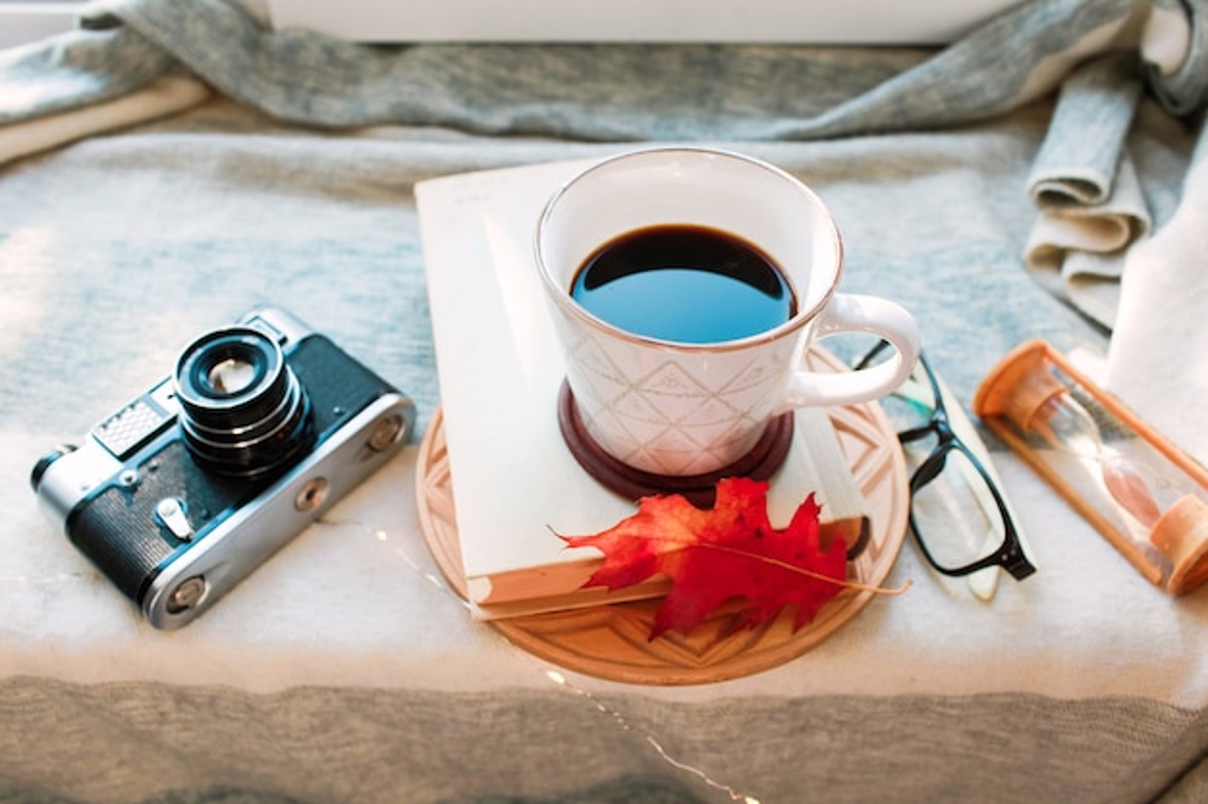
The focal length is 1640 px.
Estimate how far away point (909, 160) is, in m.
0.790
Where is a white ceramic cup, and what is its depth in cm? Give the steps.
Location: (707, 376)
Edges: (549, 207), (865, 400)
Apparent size = √((865 − 549)² + (400 − 207)²) = 370 px
Real size ≈ 13.0 cm
Depth = focal length × real size / apparent size = 1640 × 13.0 / 370 = 57.6 cm
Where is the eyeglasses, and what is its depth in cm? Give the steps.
Location: (952, 481)
Edges: (884, 342), (1015, 579)
Apparent size = √((1015 − 884)² + (579 − 342)²) = 271 px
Real size ≈ 10.8 cm
Depth = focal length × real size / apparent size = 1640 × 10.8 / 271 = 65.4 cm
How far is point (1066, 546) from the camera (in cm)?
64.2
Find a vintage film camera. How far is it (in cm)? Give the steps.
Location: (220, 461)
Edges: (82, 550), (367, 369)
Apparent size = √((367 − 82)² + (550 − 369)²) = 338 px
Real size ≈ 12.8 cm
Depth = focal length × real size / apparent size = 1640 × 12.8 / 338 = 62.1 cm
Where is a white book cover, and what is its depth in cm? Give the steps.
Location: (525, 405)
Edges: (425, 182), (630, 598)
Apparent size = √((630 − 425)² + (598 − 182)²) = 464 px
Real size ≈ 17.7 cm
Depth = focal length × real size / apparent size = 1640 × 17.7 / 464 = 62.6 cm
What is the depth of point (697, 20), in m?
0.818
